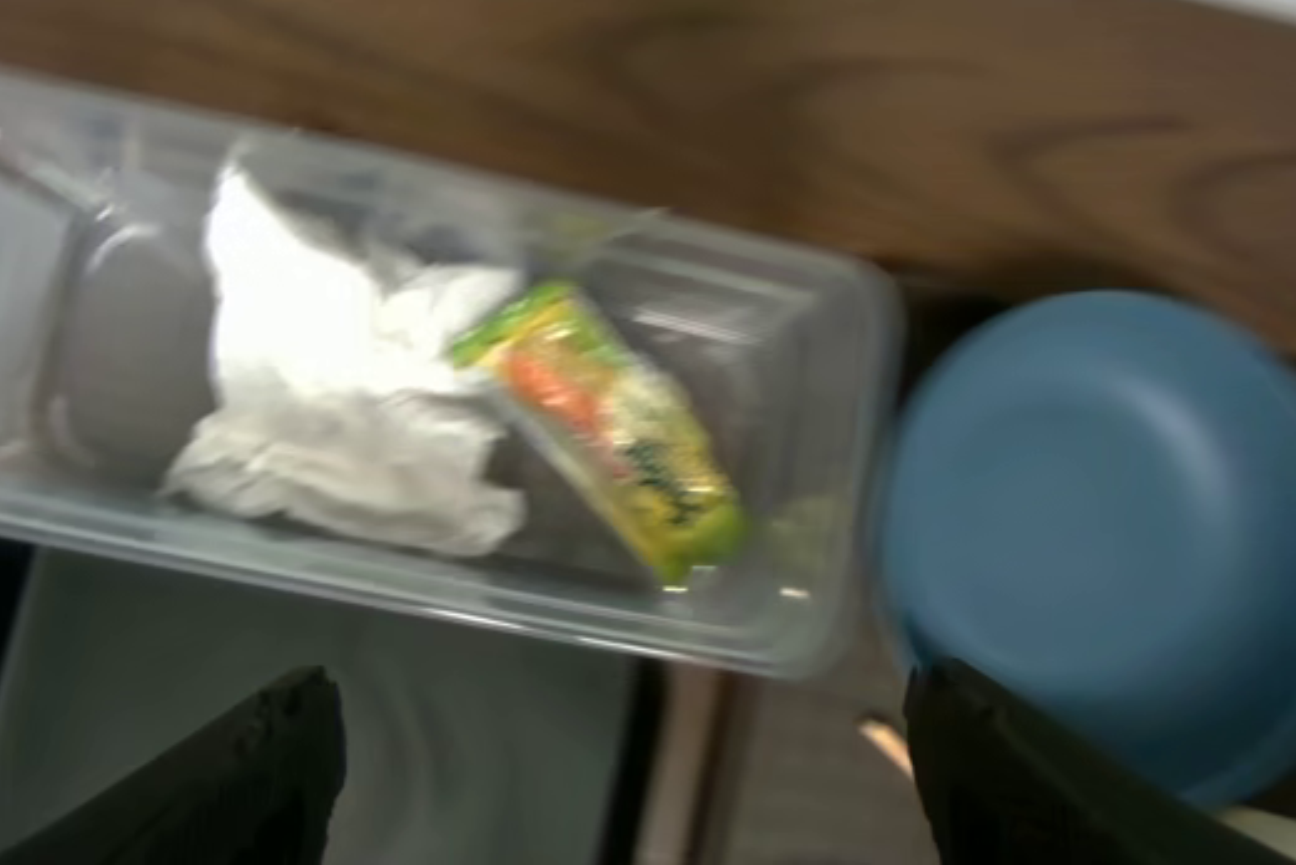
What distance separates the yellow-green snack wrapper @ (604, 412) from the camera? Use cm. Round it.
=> around 33 cm
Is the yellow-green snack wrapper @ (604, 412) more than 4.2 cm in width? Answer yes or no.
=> yes
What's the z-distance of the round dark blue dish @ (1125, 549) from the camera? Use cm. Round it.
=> around 36 cm
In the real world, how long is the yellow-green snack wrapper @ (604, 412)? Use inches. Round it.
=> around 5 in
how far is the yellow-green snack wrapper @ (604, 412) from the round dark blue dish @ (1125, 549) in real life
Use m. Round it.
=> around 0.24 m
